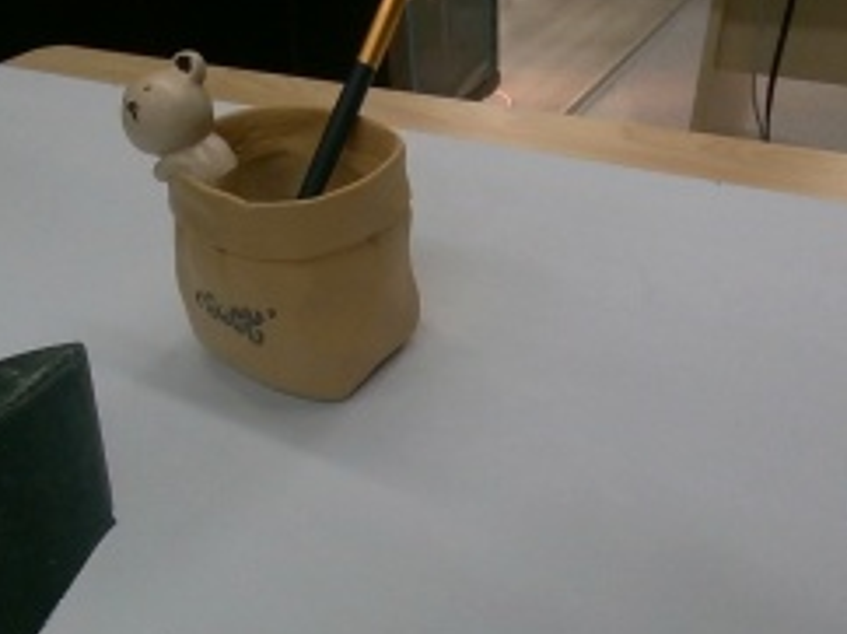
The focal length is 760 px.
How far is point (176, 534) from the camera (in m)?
0.225
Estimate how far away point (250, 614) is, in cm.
20.2
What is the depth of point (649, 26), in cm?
261.2
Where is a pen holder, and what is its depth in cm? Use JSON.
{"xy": [299, 292], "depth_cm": 23.2}
